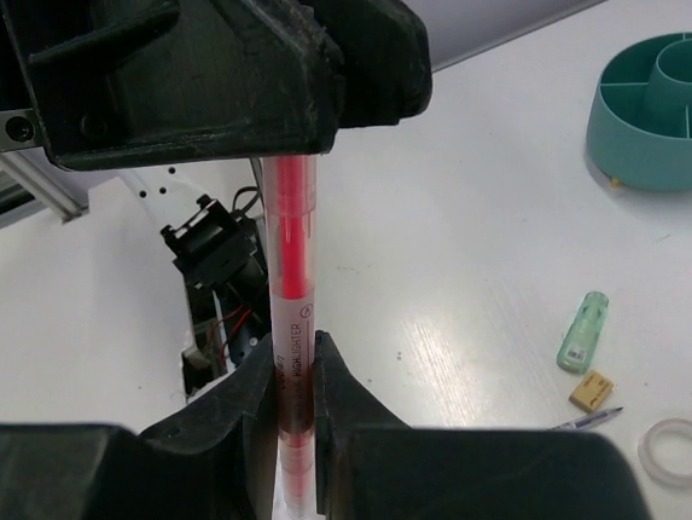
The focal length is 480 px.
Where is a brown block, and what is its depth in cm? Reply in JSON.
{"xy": [591, 388], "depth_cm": 42.1}
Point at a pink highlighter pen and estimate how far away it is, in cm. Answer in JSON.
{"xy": [292, 237], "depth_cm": 9.5}
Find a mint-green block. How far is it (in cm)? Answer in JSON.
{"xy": [582, 331], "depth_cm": 44.7}
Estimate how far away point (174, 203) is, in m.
0.449
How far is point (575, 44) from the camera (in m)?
0.642
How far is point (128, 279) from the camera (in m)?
0.654
